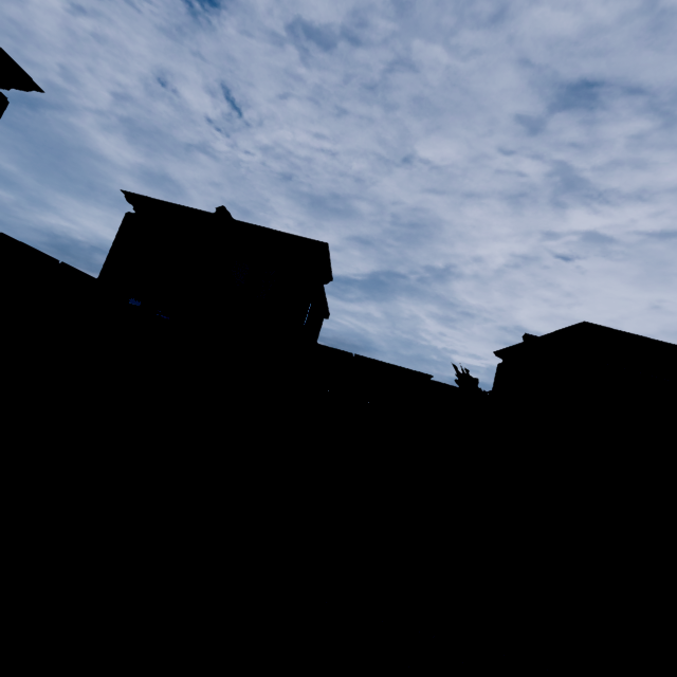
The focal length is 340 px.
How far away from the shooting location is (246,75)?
79.8 metres

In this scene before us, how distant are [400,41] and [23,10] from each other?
253 ft

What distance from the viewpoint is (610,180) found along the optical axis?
75.2m

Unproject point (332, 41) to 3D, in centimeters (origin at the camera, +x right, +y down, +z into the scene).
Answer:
(-134, -6815, 7775)

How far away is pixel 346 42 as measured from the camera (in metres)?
77.9

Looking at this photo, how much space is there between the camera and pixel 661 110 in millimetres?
69562

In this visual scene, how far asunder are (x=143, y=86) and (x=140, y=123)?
25.2ft

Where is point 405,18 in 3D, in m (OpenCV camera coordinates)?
(14.92, -71.08, 75.19)

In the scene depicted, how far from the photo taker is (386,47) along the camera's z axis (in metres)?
77.6

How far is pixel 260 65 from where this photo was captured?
79.1 meters

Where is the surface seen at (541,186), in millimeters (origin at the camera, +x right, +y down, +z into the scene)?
(47800, -35819, 79875)

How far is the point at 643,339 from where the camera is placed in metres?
18.0

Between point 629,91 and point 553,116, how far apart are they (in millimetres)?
13609

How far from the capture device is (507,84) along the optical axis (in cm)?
7631

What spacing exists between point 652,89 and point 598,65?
11.7 meters

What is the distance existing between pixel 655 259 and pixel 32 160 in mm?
138113

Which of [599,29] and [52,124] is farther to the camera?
[52,124]

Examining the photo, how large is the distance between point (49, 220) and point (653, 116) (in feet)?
436

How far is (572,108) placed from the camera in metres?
74.4
